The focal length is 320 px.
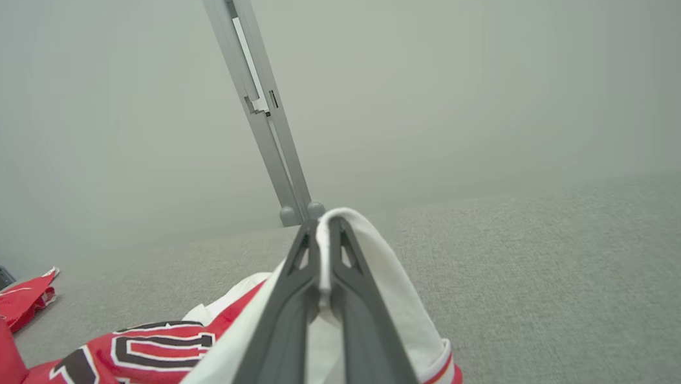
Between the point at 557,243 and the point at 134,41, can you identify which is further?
the point at 134,41

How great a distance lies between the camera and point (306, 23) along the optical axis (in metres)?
0.569

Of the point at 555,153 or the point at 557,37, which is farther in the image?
the point at 555,153

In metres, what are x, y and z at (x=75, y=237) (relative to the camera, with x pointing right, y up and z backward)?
(-0.747, -0.129, -0.824)

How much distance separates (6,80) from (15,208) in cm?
36.8

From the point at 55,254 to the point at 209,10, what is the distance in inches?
33.45

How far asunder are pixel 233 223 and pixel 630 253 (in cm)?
71.8

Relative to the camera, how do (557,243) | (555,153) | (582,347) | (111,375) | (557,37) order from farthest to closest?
(555,153) → (557,37) → (557,243) → (582,347) → (111,375)

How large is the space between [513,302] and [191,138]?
26.06 inches

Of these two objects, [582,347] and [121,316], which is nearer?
[582,347]

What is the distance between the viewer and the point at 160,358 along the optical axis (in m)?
0.177

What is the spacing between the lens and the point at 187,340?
0.195 metres

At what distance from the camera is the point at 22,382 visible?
0.533 ft

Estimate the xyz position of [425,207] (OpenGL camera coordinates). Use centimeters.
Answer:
(10.5, -2.0, -40.4)

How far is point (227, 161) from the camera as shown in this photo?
703 mm

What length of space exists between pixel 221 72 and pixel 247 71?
0.173 ft

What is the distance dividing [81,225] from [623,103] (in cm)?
125.9

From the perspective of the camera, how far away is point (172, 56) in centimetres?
60.5

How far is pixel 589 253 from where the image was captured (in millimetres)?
277

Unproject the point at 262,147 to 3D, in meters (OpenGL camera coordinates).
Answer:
(-0.170, 0.096, -0.684)

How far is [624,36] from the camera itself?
1.846ft

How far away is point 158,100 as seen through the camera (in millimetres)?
645

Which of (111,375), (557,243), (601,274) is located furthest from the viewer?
(557,243)
